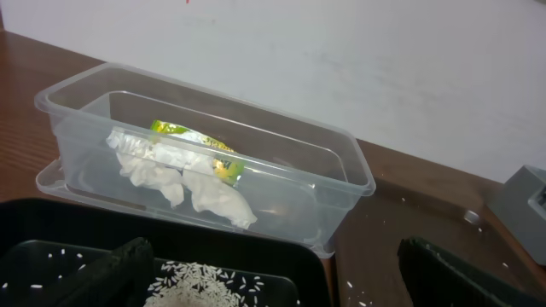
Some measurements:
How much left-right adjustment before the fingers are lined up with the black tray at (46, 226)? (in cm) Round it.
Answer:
left by 19
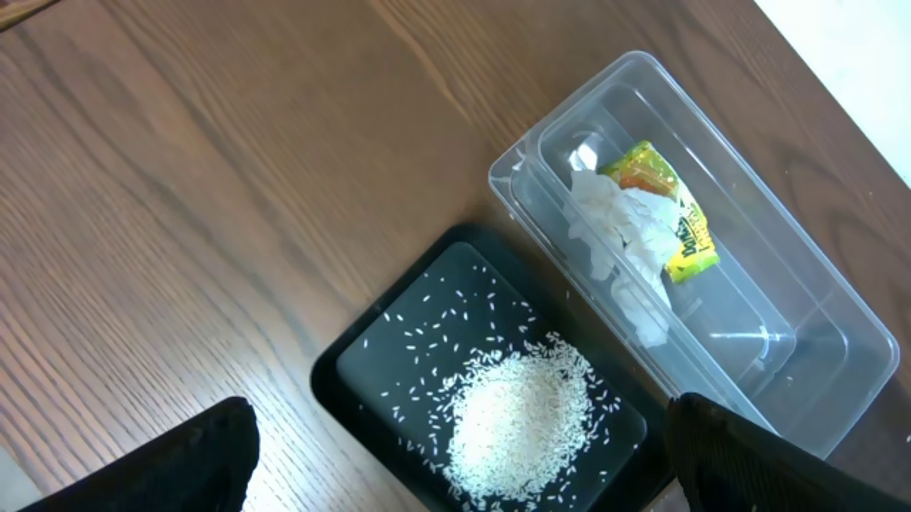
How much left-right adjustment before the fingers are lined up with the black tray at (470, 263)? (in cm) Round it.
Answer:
right by 1
